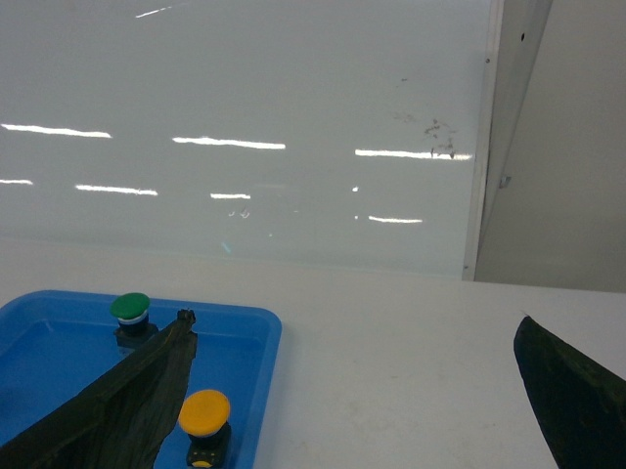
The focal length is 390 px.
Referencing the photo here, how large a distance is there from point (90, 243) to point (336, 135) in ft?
1.454

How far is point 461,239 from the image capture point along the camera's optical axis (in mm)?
617

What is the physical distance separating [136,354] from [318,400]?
1.153 ft

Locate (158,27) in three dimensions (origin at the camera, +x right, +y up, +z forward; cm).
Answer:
(-24.0, 33.0, 58.9)

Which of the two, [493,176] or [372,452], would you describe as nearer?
[372,452]

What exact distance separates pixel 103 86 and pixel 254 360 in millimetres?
488

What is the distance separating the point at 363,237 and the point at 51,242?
1.681ft

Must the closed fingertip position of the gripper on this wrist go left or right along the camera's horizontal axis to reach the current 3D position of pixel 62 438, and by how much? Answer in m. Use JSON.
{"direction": "left", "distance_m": 0.050}

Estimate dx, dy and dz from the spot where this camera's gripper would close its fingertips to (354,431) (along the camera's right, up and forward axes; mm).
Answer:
(25, -153, 277)

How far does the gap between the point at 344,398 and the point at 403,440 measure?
2.72 inches

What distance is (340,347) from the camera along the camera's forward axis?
46.9cm

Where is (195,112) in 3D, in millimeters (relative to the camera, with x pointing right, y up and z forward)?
(-191, 208, 609)

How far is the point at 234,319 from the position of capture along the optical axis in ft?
1.531

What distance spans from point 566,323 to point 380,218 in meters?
0.291

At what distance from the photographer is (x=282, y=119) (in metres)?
0.604

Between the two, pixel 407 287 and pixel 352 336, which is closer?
pixel 352 336

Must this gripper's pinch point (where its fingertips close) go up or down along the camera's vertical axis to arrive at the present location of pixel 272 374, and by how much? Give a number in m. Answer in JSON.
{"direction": "down", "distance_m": 0.104}

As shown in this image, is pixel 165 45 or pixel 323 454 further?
pixel 165 45

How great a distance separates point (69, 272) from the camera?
1.899ft

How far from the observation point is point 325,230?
62.8 cm

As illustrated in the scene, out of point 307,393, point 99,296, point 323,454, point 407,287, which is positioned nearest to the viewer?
point 323,454

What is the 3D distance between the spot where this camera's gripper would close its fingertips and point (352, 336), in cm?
39.5

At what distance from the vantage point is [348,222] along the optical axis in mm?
624

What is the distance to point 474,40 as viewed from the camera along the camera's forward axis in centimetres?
56.9

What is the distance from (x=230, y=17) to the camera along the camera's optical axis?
58.1cm

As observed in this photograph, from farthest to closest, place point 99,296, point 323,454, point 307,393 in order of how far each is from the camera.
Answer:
1. point 99,296
2. point 307,393
3. point 323,454

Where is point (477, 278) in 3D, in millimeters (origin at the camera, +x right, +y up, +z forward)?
(257, -52, 642)
